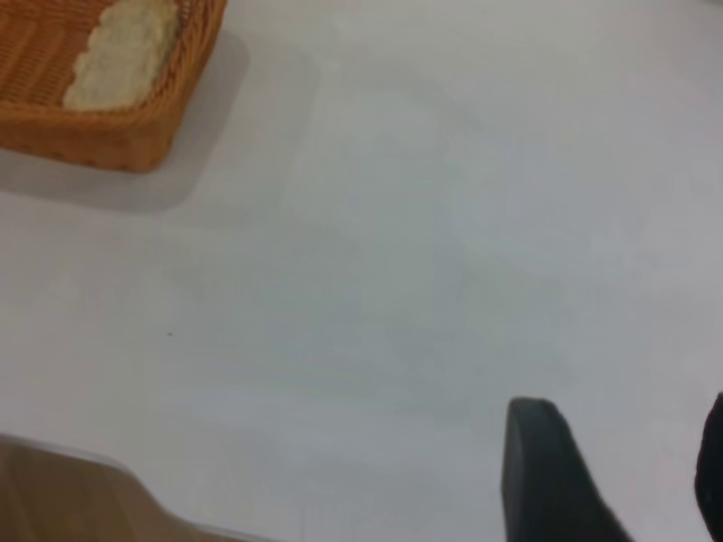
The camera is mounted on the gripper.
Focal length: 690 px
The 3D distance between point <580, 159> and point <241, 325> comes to 311 millimeters.
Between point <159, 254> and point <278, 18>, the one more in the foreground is point <159, 254>.
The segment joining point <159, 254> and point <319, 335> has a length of 127 millimeters.
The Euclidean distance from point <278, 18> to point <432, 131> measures 182 millimeters.
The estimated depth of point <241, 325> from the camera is 460 millimeters.
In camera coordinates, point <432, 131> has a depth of 570 millimeters.
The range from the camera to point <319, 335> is 461 millimeters.
